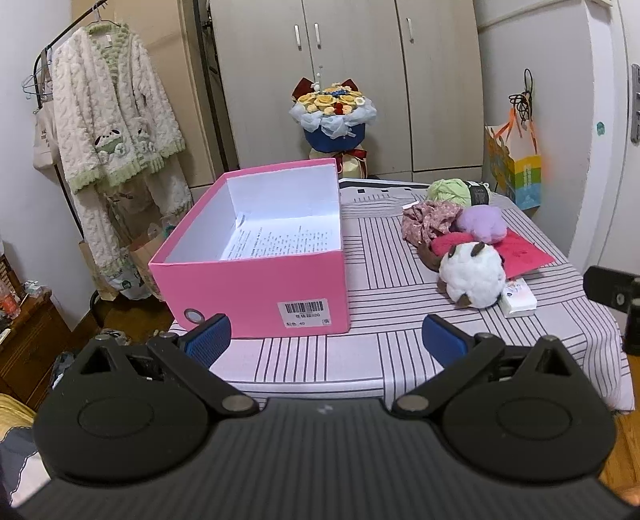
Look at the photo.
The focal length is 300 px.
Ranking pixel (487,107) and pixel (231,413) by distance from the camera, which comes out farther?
pixel (487,107)
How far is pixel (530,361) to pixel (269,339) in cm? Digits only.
29.8
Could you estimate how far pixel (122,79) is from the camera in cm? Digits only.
82.3
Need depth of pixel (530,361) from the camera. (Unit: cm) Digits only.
6.9
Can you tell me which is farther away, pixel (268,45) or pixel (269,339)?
pixel (268,45)
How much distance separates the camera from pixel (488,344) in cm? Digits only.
8.2
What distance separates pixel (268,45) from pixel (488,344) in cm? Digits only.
120.3
